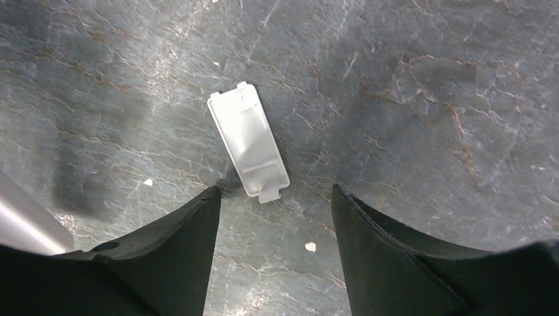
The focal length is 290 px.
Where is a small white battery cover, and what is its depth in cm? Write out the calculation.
Pixel: (235, 105)
Endpoints: (229, 91), (273, 200)
Size in pixels = √((273 − 229)² + (200 − 91)²) = 118 px
Real size ≈ 6.1 cm
Distance = focal length × real size ÷ size in pixels = 290 × 6.1 ÷ 118 = 15.0 cm
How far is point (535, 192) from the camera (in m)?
0.152
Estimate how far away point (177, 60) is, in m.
0.130
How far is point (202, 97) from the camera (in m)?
0.136
